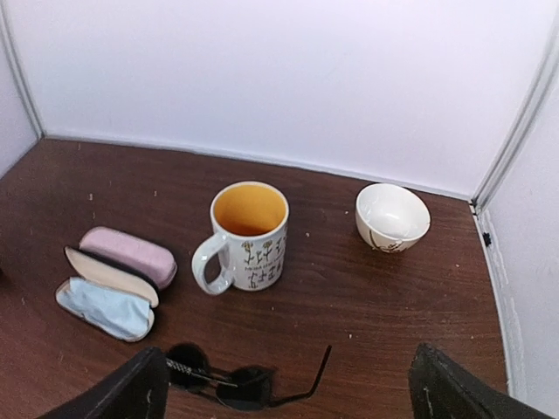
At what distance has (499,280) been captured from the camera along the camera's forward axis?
0.451 meters

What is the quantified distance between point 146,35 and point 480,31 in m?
0.593

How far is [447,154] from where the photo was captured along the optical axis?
523mm

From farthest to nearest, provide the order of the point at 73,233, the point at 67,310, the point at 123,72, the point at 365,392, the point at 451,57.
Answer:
the point at 123,72, the point at 73,233, the point at 451,57, the point at 67,310, the point at 365,392

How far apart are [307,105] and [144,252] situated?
1.205 feet

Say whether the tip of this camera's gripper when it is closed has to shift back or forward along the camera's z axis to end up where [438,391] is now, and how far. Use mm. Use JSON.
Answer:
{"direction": "back", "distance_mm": 20}

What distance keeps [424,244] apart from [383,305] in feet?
0.480

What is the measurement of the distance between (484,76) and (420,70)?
0.399 feet

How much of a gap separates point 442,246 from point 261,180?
34.6 centimetres

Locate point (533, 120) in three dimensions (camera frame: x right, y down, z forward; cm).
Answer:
(46.5, -16.1, 39.9)

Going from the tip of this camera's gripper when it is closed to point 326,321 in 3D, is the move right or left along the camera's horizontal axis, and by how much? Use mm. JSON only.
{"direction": "right", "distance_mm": 53}

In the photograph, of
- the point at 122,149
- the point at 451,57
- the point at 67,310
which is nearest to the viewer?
the point at 67,310

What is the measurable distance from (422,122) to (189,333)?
510 millimetres

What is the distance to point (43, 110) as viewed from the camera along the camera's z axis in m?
0.615

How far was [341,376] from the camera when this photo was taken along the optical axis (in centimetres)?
30.9

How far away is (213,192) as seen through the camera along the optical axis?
516 millimetres

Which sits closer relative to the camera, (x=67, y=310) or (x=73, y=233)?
(x=67, y=310)

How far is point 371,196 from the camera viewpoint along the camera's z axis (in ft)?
1.491

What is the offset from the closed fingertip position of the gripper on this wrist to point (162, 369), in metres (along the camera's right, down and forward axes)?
(-0.046, 0.006, 0.000)

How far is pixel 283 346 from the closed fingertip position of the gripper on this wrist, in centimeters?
26.9

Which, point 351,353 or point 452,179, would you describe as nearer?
point 351,353

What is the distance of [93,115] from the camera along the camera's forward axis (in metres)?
0.604

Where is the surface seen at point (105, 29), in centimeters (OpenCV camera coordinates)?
(-36.1, -36.1, 44.9)

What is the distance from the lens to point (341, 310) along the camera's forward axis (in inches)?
14.68

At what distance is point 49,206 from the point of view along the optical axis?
18.17 inches

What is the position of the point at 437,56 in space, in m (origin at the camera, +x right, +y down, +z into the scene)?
(0.253, -0.249, 0.400)

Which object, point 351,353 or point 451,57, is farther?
point 451,57
